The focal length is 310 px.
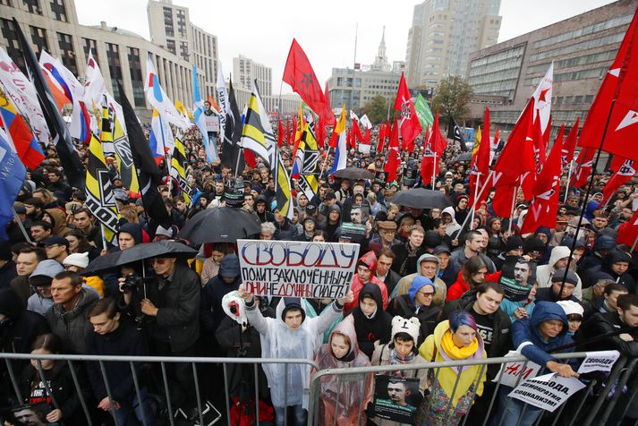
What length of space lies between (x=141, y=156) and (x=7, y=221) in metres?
1.65

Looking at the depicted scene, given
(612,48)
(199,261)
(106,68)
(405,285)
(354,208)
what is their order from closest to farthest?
(405,285)
(199,261)
(354,208)
(612,48)
(106,68)

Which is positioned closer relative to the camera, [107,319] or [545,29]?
[107,319]

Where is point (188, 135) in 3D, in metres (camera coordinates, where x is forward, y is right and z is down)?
(31.36, -13.32, -7.89)

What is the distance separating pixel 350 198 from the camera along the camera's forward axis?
7445 millimetres

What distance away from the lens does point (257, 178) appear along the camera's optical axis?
10.2 m

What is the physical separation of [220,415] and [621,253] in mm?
5628

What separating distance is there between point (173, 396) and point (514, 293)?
145 inches

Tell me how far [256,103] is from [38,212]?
4123mm

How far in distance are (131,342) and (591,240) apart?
730 cm

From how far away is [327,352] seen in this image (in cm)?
279

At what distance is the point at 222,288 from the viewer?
11.2ft

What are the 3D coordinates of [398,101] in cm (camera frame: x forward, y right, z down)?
(923, 239, -334)

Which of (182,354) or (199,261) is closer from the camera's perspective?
(182,354)

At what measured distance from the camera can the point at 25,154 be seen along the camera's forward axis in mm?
5375

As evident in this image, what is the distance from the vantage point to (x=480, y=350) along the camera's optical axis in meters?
2.67

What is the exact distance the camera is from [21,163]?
3898mm

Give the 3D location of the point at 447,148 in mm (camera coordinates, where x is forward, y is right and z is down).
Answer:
(29922, 12537, -6312)

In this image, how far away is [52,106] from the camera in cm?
459

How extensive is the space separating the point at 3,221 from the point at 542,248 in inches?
296

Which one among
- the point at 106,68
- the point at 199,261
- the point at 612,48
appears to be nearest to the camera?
the point at 199,261

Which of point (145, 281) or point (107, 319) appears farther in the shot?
point (145, 281)

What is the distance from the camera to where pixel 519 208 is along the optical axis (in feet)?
23.8
